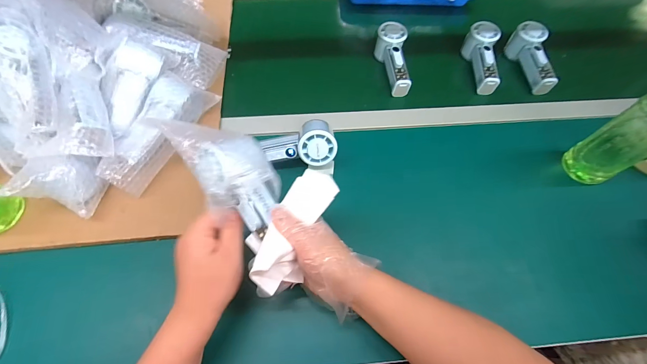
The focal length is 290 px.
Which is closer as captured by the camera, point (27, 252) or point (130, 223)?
point (27, 252)

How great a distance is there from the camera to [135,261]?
671mm

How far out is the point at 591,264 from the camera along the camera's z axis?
633 millimetres

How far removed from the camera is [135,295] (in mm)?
660

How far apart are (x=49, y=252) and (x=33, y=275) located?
0.044 m

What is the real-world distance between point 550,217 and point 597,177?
10.80 inches

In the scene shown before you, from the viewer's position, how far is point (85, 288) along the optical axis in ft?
1.952

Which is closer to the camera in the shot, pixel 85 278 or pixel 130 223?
pixel 85 278

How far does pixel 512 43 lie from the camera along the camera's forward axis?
24.47 inches

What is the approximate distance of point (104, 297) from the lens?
61.7 cm

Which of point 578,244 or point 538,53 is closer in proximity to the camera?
point 538,53

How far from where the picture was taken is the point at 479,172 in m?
0.926

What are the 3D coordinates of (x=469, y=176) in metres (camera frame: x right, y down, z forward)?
(0.492, -0.019, 0.978)

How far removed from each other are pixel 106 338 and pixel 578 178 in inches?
37.55

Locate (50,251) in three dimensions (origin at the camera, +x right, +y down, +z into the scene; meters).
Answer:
(-0.516, 0.131, 0.549)

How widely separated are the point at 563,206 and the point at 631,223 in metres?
0.145

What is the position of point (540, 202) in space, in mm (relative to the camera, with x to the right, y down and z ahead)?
(544, 52, 729)

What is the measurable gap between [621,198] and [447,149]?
538mm

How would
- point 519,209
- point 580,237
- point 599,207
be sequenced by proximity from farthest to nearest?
1. point 519,209
2. point 580,237
3. point 599,207

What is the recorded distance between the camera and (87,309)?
1.946 ft

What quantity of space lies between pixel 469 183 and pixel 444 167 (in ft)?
0.368

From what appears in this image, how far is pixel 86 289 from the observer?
0.596 m

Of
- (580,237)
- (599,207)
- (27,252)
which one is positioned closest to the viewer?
(27,252)
